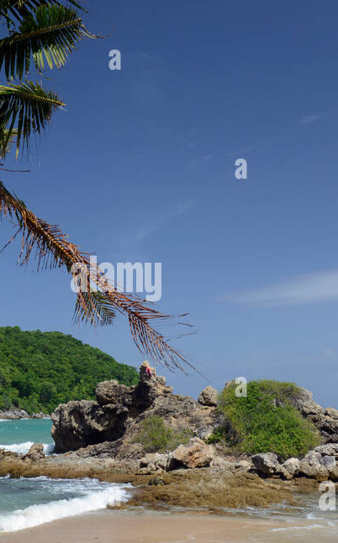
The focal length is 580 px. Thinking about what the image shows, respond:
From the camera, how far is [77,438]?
42140mm

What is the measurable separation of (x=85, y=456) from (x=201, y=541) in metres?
24.3

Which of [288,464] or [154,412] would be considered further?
[154,412]

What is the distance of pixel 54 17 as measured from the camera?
22.4ft

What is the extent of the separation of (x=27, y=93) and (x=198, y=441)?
2706 cm

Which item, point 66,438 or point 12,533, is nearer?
point 12,533

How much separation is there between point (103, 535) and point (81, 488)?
11.3m

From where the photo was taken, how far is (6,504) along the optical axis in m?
22.1

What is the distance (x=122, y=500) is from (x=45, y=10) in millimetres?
20829

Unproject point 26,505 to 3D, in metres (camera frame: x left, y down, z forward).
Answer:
(5.62, 9.26, 21.95)

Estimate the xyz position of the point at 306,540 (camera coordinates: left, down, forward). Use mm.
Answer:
(-3693, 7337, 15690)

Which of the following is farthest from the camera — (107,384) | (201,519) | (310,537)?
(107,384)

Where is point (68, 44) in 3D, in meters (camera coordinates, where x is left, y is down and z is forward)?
(1.28, -2.82, 7.49)

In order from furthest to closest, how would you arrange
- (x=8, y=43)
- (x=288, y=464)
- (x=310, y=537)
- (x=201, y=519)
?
(x=288, y=464) > (x=201, y=519) > (x=310, y=537) > (x=8, y=43)

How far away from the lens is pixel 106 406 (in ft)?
136

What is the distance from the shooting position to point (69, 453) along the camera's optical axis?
3942 cm

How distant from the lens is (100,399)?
4162cm

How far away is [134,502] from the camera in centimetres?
2307

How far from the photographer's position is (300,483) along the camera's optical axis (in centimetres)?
2774

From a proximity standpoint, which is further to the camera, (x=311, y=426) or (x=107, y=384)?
(x=107, y=384)

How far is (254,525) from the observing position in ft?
59.9

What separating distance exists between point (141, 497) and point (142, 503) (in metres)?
0.94

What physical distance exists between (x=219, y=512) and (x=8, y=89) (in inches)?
730
